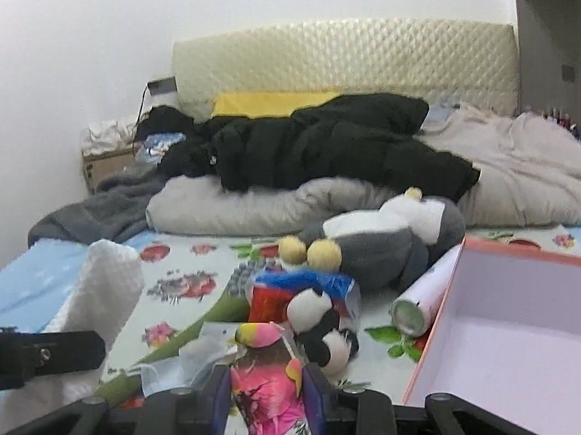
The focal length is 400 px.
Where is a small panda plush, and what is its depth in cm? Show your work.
Position in the image: (315, 322)
Edges: (296, 295), (345, 366)
Size in the image = √((345 - 296)² + (366 - 295)²) = 86 px
True size ≈ 10.8 cm
Depth = focal length · true size / size in the image = 400 · 10.8 / 86 = 50.2 cm
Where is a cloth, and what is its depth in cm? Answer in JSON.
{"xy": [114, 215], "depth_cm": 100.9}
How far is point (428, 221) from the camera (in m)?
0.607
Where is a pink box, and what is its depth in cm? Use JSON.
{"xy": [571, 347], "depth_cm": 42.3}
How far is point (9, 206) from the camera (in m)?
1.447
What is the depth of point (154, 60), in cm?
199.4
